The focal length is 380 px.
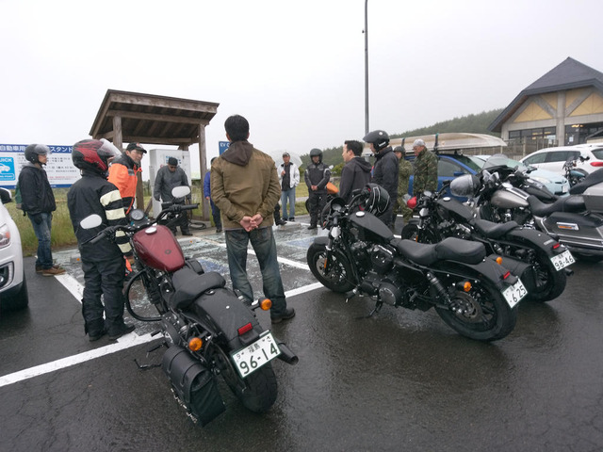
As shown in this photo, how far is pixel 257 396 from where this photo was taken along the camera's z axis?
2.24 m

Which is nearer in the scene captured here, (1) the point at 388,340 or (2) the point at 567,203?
(1) the point at 388,340

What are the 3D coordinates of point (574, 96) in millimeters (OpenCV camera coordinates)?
(18446, -8761, 25500)

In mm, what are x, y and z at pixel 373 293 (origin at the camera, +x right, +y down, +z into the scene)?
(668, 624, 3492)

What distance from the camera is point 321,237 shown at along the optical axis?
14.5 feet

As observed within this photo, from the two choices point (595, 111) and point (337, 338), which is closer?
point (337, 338)

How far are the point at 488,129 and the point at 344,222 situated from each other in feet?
104

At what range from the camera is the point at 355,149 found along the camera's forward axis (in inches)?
201

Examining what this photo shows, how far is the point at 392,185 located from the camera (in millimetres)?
5773

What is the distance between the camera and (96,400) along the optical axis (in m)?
2.61

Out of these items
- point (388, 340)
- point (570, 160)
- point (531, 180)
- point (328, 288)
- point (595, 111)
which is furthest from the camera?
point (595, 111)

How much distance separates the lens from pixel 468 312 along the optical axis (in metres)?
3.14

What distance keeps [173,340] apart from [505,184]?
15.0 feet

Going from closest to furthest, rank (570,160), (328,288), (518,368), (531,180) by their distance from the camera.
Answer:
(518,368), (328,288), (531,180), (570,160)

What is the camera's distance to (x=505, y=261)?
372cm

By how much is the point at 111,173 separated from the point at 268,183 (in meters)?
2.76

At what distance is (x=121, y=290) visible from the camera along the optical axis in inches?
139

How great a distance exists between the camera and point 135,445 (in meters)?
2.16

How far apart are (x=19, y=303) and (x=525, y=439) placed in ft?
16.5

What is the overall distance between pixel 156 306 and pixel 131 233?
2.22ft

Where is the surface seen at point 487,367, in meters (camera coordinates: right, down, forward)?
(1.38, 1.05, 2.79)

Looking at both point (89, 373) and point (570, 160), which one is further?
point (570, 160)

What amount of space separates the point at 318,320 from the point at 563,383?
2019 mm
